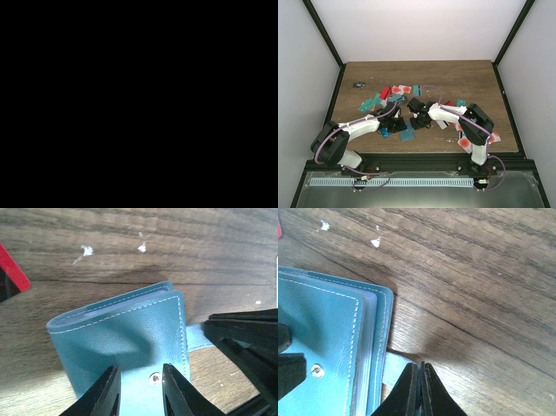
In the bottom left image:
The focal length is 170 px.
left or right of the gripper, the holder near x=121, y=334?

left

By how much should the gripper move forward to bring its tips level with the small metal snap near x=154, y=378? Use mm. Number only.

8

